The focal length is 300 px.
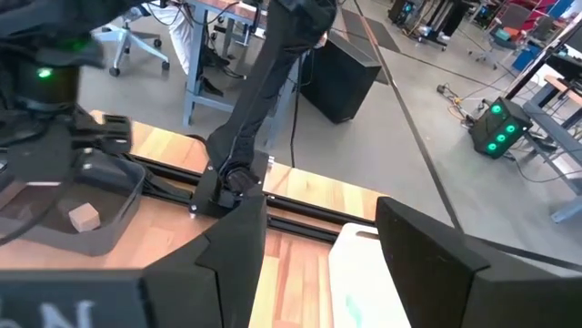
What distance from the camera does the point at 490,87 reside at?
15.973 feet

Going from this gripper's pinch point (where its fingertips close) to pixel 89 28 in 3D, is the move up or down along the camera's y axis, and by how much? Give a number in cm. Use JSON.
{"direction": "up", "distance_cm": 13.6}

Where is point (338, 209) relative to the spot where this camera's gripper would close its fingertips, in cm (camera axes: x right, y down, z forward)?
(9.9, 8.2, 56.1)

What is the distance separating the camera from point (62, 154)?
304mm

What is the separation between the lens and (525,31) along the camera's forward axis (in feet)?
18.09

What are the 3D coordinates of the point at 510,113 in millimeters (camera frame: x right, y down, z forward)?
(2179, -510, 2879)

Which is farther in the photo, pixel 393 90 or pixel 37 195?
pixel 393 90

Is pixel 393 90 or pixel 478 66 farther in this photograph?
pixel 478 66

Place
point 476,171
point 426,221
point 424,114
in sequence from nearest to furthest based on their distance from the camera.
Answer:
point 426,221 → point 476,171 → point 424,114

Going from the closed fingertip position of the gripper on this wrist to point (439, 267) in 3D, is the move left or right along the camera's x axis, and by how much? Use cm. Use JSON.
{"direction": "right", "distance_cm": 2.4}

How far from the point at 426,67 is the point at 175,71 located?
3.94 meters

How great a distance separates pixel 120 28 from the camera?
2127mm

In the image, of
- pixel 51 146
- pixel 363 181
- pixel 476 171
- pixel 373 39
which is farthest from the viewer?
pixel 373 39

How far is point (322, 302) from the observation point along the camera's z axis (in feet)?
1.65

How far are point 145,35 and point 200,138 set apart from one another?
2.11 meters

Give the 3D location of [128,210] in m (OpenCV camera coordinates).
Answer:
(-0.265, 0.074, 0.478)

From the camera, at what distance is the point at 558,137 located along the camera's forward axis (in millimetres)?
2672

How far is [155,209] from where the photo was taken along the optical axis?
21.06 inches

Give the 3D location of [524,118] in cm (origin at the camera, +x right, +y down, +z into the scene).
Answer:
(228.5, -45.0, 284.1)

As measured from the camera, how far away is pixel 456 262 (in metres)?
0.06

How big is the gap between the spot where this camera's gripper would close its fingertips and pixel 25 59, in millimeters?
300

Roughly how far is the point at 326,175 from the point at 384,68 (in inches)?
103.62

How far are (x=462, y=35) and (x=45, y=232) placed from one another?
7.76 m

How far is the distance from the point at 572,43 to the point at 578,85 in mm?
439

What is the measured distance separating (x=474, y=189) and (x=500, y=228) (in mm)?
406

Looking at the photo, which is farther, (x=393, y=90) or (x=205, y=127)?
(x=393, y=90)

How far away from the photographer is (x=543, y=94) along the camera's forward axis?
119.44 inches
